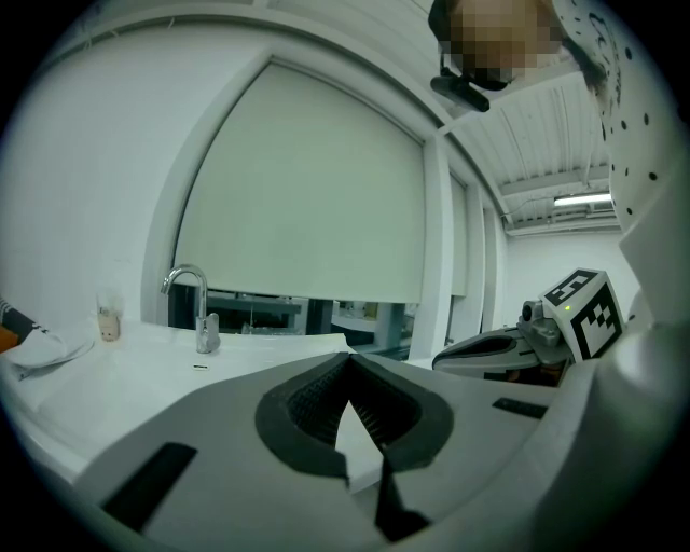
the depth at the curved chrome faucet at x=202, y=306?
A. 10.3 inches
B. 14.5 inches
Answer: B
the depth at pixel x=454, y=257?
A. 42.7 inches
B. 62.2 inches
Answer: B
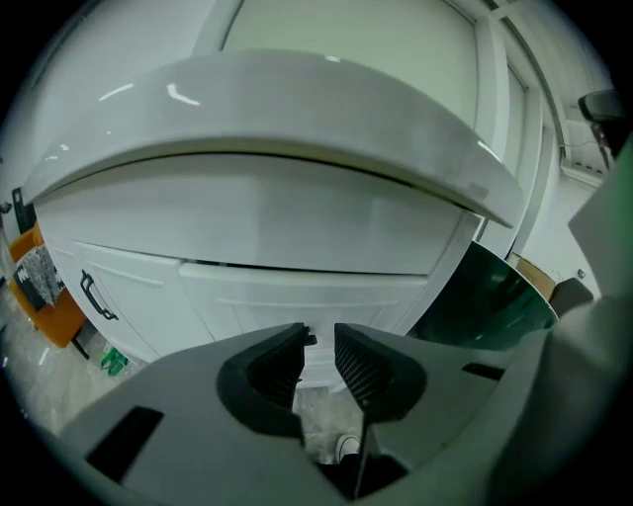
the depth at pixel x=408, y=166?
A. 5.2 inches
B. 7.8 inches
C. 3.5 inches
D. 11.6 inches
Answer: C
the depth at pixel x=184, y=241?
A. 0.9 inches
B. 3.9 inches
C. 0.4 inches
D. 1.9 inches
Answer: B
